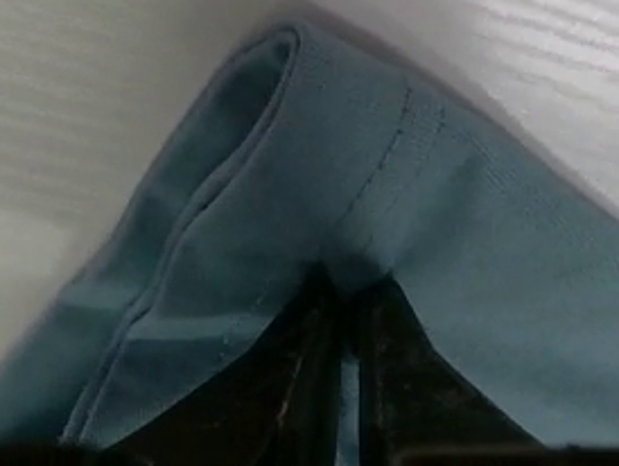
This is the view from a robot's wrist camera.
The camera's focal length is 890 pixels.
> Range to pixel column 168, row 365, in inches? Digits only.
6.1
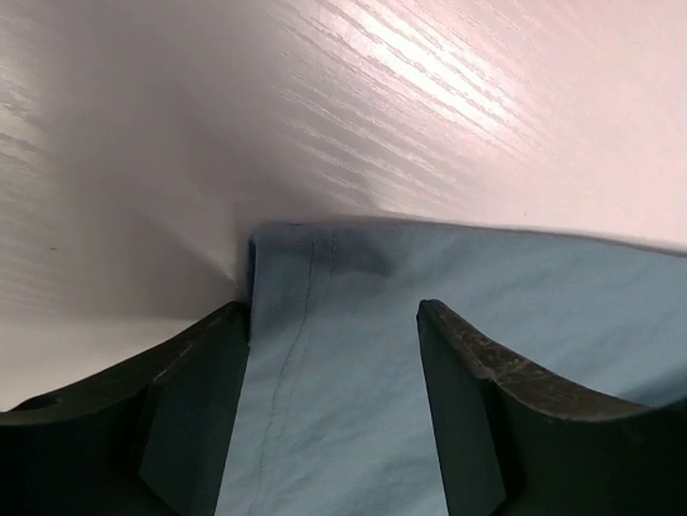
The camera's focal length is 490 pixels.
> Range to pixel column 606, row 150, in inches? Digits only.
6.4
